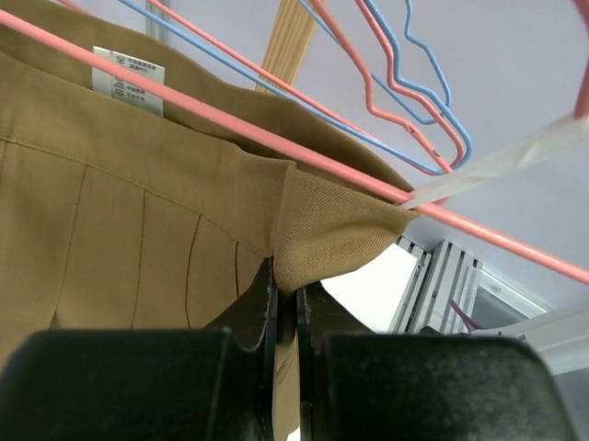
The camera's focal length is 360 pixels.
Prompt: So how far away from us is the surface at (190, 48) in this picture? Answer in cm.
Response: Around 74.5 centimetres.

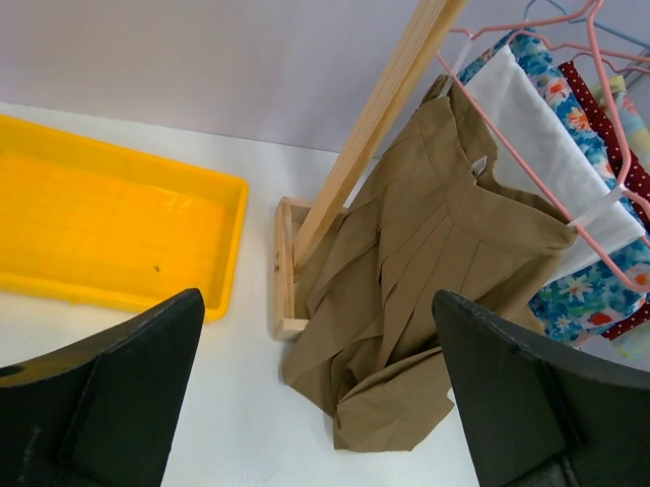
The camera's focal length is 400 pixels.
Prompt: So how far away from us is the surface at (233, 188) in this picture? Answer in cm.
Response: Around 63.9 centimetres.

